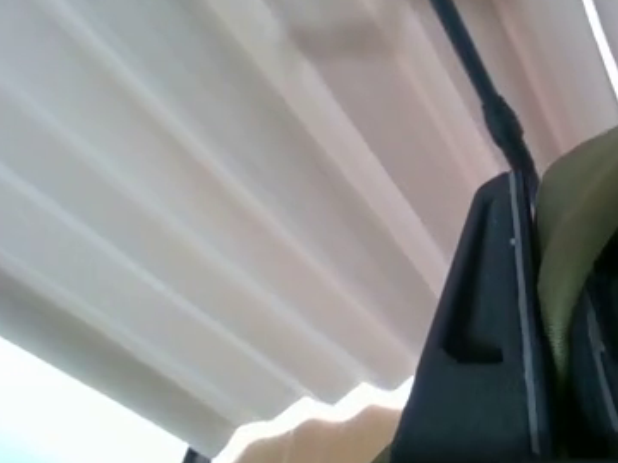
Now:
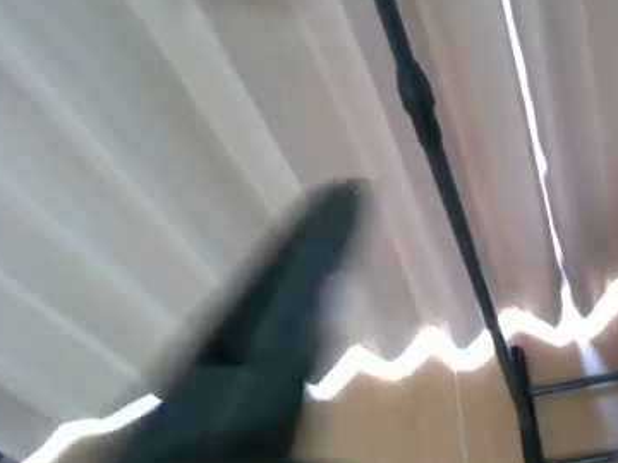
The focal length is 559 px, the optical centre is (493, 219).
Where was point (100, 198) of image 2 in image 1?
[248, 236]
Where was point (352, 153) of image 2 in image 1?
[461, 176]
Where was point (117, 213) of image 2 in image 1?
[263, 248]
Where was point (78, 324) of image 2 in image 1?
[242, 344]
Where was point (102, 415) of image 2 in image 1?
[269, 419]
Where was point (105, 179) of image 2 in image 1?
[251, 219]
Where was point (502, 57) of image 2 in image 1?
[593, 68]
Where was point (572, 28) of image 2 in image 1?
out of view
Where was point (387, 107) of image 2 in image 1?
[486, 129]
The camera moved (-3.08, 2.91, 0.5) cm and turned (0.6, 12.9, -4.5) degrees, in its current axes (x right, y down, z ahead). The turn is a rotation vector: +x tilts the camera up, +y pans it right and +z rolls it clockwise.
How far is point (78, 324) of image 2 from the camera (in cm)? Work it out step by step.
Same point in image 1: (242, 344)
Lens distortion: too large to triangulate
Depth by eye: about 103.4 cm
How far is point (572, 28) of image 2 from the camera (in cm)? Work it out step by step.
Same point in image 1: out of view, so can't triangulate
Depth by eye: about 74.3 cm
